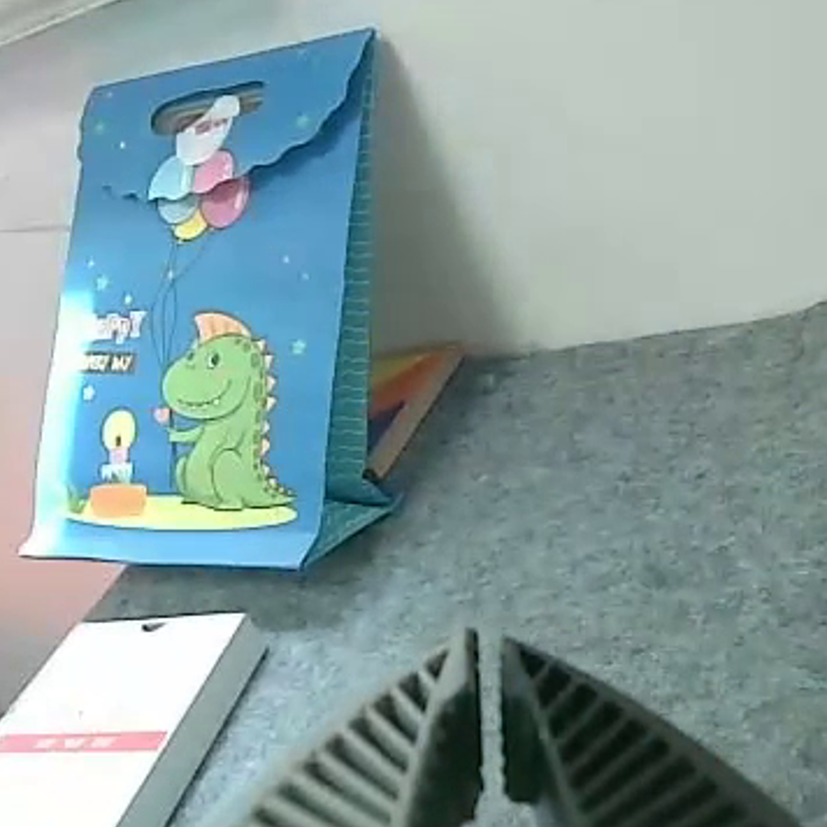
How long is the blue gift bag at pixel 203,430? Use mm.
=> 260 millimeters
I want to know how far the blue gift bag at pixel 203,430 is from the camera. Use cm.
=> 51.2 centimeters
